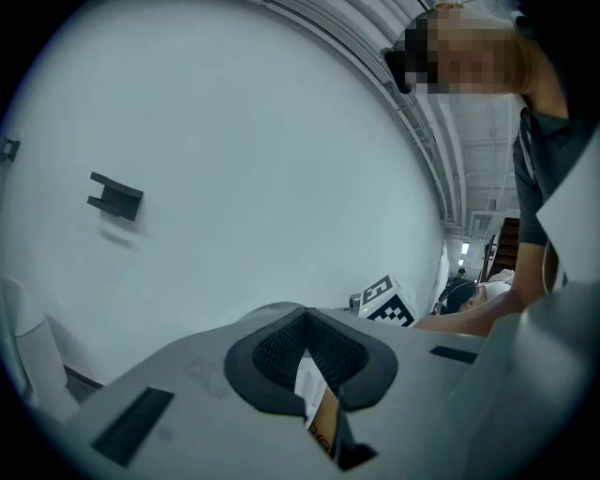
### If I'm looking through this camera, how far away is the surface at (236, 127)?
Looks like 39.4 cm.

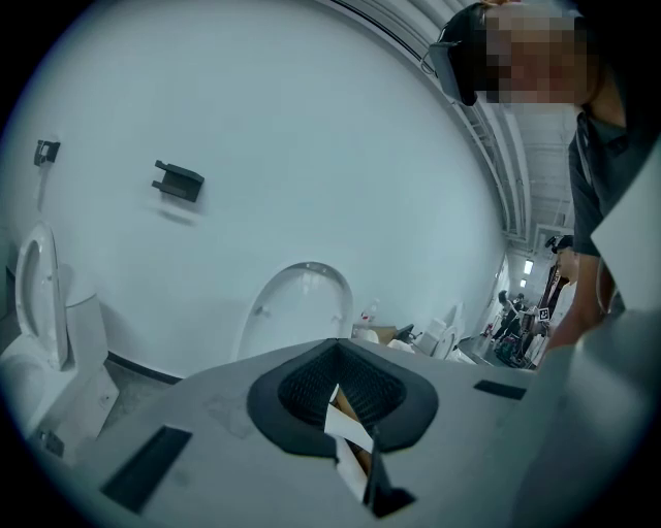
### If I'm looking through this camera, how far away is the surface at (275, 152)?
Looks like 50.2 cm.

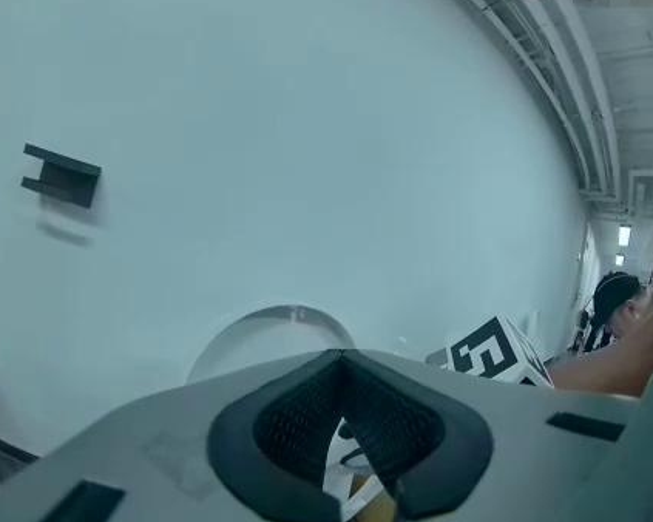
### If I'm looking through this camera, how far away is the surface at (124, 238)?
Looks like 43.4 cm.

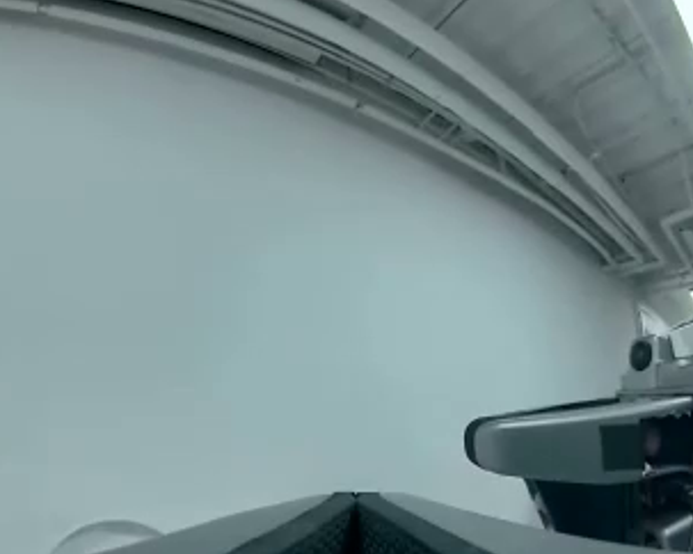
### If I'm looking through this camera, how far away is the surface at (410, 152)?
Looks like 166.0 cm.

